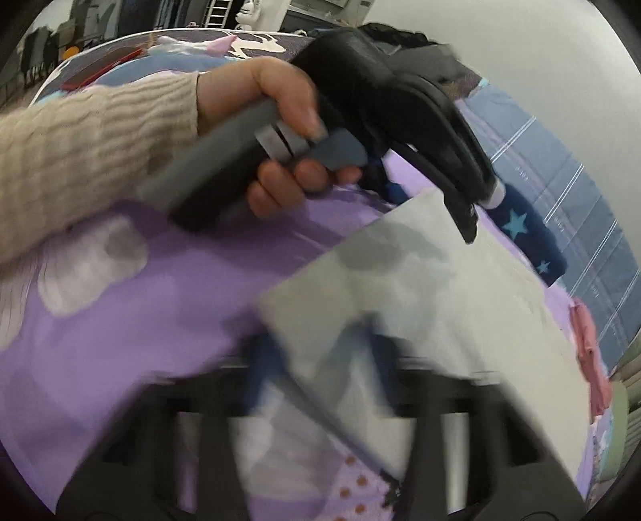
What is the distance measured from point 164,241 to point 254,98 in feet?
0.31

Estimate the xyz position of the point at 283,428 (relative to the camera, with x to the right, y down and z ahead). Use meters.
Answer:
(-0.017, 0.077, 0.089)

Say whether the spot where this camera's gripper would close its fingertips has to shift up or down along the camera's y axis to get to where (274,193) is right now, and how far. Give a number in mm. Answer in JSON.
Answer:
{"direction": "up", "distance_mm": 67}

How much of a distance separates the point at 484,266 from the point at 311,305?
20.1cm

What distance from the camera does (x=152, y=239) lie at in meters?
0.12

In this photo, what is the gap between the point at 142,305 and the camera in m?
0.10

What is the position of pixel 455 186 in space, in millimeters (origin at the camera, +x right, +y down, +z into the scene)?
(77, -39, 123)

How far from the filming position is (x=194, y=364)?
9.2 centimetres

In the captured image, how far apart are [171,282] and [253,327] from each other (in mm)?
50

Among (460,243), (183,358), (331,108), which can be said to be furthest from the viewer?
(460,243)

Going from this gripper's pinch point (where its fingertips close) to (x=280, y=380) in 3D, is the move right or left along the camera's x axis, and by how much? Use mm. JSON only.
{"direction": "left", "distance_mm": 20}

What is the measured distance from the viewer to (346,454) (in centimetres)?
8.9

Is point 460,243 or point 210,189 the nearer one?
point 210,189

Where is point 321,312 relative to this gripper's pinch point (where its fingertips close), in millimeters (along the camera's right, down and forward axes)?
(-1, -7, -8)

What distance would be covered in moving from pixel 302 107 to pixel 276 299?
93 millimetres

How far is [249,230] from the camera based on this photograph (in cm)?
15.1

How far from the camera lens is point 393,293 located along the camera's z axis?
14.5cm

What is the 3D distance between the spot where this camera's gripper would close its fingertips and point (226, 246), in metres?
0.07

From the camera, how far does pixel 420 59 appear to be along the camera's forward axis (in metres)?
0.10

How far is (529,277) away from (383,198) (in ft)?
0.82

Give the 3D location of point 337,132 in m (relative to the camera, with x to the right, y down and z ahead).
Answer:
(0.009, -0.066, 0.122)

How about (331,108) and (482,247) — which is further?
(482,247)

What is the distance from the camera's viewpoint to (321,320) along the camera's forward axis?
118 mm

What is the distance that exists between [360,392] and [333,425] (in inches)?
0.82

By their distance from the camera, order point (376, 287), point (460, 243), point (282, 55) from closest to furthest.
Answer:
1. point (376, 287)
2. point (460, 243)
3. point (282, 55)

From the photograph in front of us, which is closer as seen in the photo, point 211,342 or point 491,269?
point 211,342

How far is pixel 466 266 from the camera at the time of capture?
20.0 centimetres
